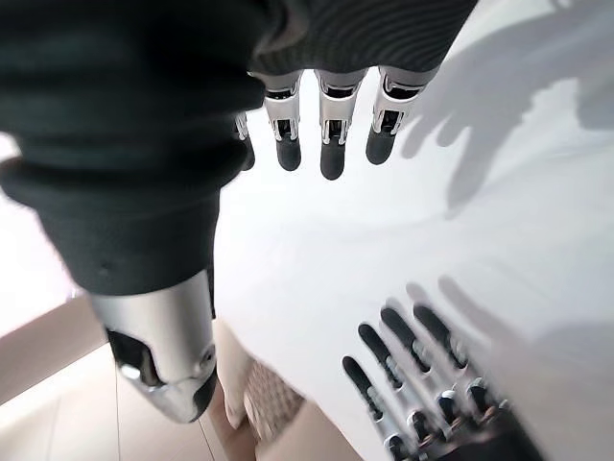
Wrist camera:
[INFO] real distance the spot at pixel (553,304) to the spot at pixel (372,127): 7.5 inches
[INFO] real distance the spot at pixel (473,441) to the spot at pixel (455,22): 7.7 inches
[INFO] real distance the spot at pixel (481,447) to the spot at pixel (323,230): 10.5 inches
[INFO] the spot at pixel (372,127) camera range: 6.3 inches
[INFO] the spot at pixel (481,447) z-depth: 6.4 inches
